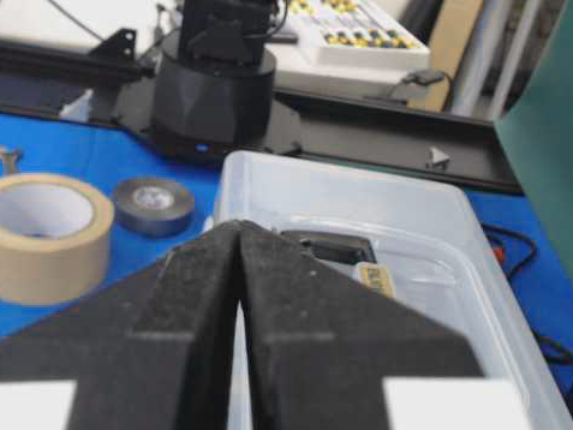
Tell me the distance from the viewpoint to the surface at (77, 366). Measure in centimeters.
8.1 cm
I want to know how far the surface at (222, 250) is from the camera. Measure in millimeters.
128 mm
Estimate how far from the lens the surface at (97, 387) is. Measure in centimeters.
7.8 cm
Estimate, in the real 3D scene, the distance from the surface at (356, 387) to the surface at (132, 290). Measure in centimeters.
4.0 cm
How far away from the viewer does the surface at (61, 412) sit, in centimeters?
7.3 cm
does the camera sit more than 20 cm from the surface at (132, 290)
no
